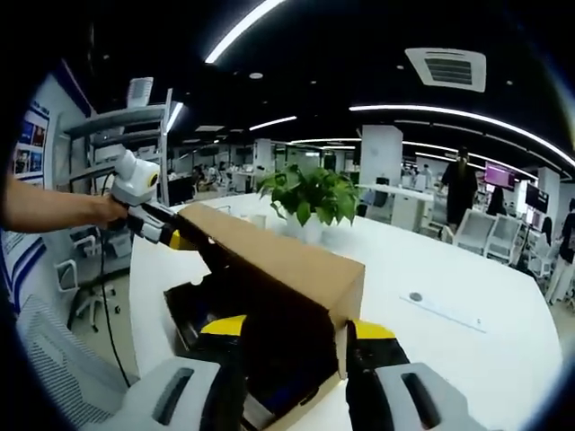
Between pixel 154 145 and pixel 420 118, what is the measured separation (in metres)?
6.170

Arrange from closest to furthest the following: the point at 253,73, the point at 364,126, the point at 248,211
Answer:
the point at 248,211 < the point at 253,73 < the point at 364,126

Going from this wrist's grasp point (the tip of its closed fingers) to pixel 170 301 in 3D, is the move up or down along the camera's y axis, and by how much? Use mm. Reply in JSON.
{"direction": "down", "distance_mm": 76}

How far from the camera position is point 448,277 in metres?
0.478

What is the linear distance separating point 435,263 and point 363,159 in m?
5.419

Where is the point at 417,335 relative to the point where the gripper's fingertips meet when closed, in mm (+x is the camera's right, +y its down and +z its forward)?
(242, 164, 165)

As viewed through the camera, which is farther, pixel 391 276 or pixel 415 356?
pixel 391 276

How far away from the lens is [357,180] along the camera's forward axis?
5489 millimetres

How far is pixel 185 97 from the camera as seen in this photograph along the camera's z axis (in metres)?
2.746

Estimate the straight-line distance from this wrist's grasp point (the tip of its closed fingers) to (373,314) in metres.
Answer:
0.319

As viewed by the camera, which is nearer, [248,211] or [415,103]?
[248,211]

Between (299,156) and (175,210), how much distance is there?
5226 mm

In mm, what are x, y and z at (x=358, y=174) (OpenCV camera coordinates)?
(1929, -1712, 5439)

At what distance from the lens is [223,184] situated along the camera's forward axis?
544.9 centimetres

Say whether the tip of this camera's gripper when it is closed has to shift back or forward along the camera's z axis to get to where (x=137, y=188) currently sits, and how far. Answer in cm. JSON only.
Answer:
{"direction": "forward", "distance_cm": 7.6}

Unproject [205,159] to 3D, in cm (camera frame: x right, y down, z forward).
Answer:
(-313.0, -245.7, 571.0)

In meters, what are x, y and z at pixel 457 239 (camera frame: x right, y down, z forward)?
(1.633, 0.090, 1.407)

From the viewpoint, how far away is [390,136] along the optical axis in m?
4.677

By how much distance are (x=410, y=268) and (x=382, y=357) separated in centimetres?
61.3

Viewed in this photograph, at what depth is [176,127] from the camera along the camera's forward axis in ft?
14.203

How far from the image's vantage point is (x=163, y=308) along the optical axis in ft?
1.109

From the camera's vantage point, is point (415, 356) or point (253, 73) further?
point (253, 73)

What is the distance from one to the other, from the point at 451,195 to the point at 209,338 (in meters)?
2.889

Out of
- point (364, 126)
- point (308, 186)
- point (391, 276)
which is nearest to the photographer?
point (391, 276)

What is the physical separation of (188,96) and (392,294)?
4.490 meters

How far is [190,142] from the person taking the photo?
17.365 ft

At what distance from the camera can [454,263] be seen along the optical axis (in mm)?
567
